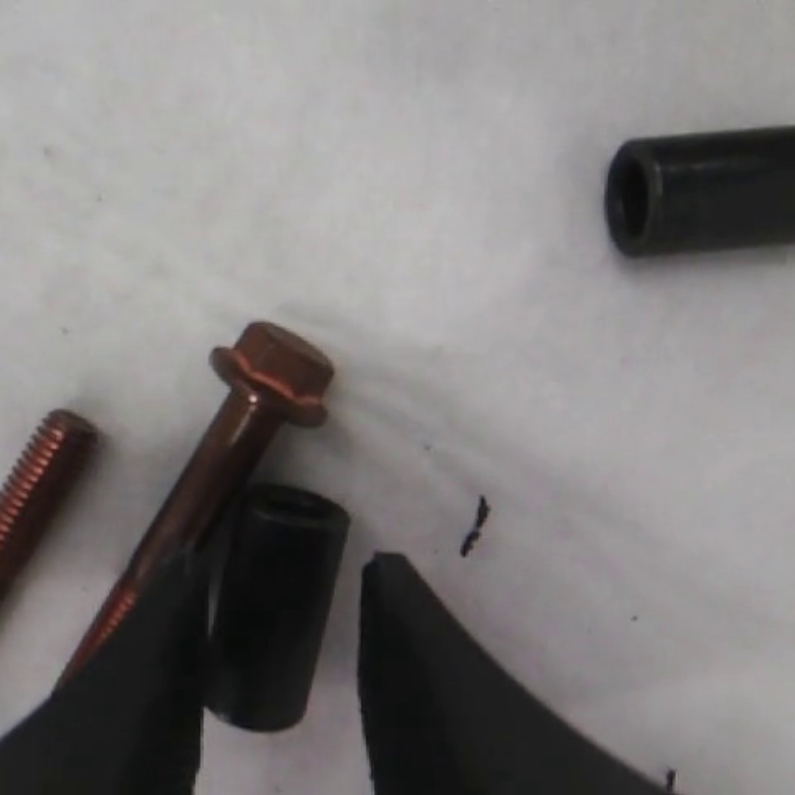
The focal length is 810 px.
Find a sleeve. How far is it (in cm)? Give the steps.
Pixel: (274, 613)
Edges: (238, 726), (296, 489)
Span in pixels = √((296 − 238)² + (726 − 489)²) = 244 px
Actual span ≈ 3.6 cm
Distance = focal length × actual span / span in pixels = 810 × 3.6 / 244 = 12.0 cm
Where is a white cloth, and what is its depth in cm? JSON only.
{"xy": [78, 184], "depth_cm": 12.6}
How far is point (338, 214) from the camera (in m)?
0.128
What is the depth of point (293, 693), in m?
0.125
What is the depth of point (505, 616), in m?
0.139
